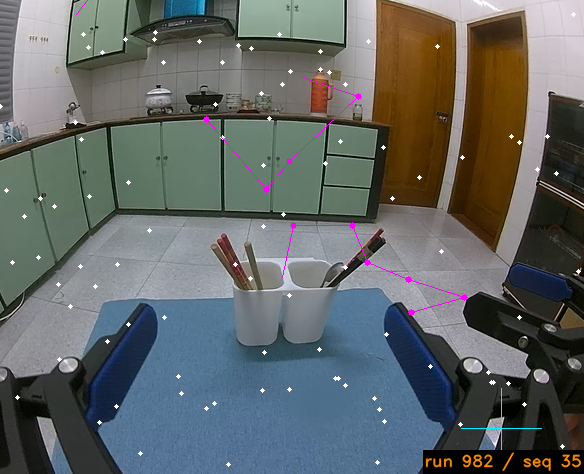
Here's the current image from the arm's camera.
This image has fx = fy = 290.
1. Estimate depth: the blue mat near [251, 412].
1.0 feet.
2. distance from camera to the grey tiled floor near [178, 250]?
5.4 feet.
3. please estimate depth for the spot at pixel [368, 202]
7.0 feet.
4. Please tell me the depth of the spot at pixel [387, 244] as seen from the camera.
6.3 feet.
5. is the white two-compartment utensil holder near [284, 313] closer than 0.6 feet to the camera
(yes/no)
No.
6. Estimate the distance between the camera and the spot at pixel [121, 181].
6.4 feet.
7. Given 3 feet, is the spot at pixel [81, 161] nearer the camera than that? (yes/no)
No.
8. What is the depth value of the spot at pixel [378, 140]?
6.3 feet.
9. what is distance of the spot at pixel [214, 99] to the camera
6.4 feet.
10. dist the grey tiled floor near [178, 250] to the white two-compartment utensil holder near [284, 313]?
4.7 feet.
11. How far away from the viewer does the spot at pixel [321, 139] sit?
6.3 feet.
